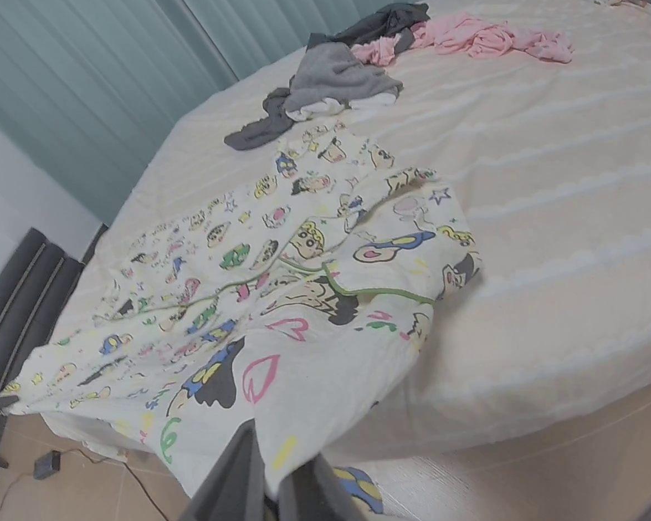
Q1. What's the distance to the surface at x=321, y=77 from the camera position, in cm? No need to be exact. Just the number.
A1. 52

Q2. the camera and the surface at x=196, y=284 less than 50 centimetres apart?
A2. yes

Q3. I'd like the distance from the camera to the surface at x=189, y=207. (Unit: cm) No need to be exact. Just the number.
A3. 56

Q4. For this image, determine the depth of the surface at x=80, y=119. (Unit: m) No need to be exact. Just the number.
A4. 1.37

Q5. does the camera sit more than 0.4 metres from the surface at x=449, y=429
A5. no

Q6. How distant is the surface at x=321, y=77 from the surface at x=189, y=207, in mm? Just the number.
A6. 381

